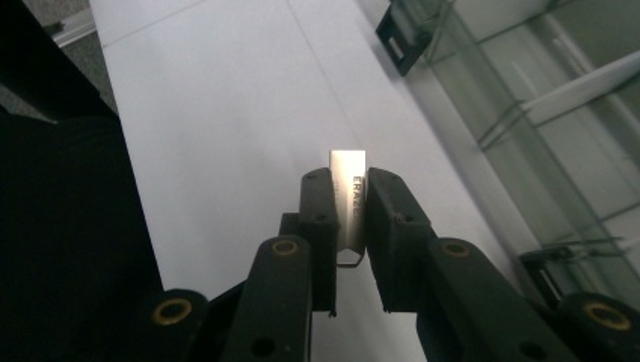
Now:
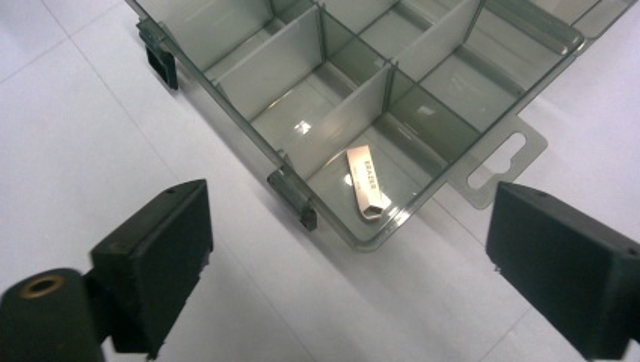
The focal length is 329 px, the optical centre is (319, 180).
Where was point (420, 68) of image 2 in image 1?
out of view
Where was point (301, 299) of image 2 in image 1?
out of view
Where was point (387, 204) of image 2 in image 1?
out of view
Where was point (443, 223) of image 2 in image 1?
out of view
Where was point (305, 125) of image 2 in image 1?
hidden
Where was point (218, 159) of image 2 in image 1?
[438, 180]
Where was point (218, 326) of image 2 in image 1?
out of view
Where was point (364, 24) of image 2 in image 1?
out of view
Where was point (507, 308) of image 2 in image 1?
out of view
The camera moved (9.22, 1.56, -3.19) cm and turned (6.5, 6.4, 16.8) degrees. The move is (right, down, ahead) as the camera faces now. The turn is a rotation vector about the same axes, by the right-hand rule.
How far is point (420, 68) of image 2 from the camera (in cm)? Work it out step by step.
Match in image 1: out of view, so can't triangulate
Depth by eye: about 16.9 cm
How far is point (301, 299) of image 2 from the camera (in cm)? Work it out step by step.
Match in image 1: out of view, so can't triangulate
Depth by eye: about 15.3 cm
